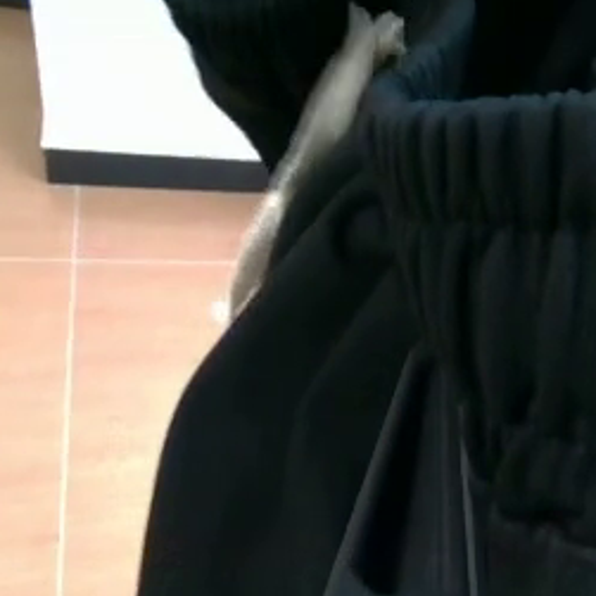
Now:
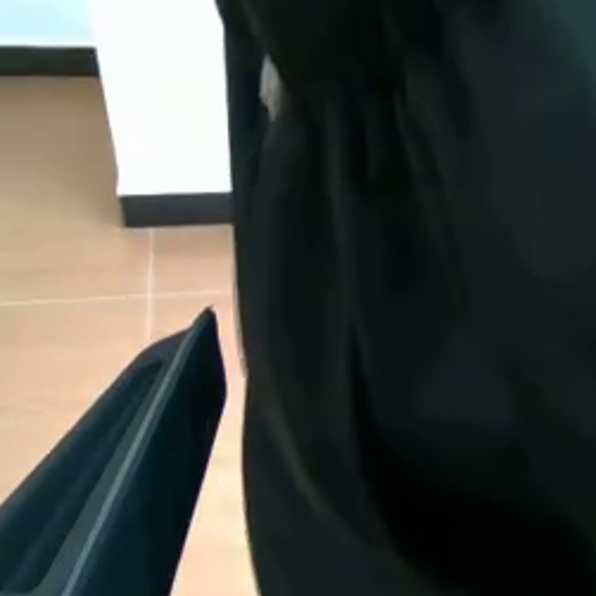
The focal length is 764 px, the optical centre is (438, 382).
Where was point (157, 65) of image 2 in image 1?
[100, 13]
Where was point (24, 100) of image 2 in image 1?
out of view
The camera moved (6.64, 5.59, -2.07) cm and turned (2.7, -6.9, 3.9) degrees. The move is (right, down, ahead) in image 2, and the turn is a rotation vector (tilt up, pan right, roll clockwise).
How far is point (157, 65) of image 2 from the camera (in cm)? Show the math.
Same point in image 1: (100, 13)
Lens distortion: small
With the camera's turn undone = (100, 13) rotated by (-2.7, 6.9, -3.9) degrees = (189, 91)
Shift in x = 189 - 157 = 32 px
Pixels from centre = 189 - 438 = -249 px
Depth = (focal length × move right - pixels from centre × move ahead) / shift = (764 × 6.64 - (-249) × (-2.07)) / 32 = (5072.96 - 515.43) / 32 = 4557.53 / 32 = 142.4 cm
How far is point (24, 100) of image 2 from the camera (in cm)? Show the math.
Same point in image 1: out of view, so can't triangulate
Depth ≈ 204.7 cm
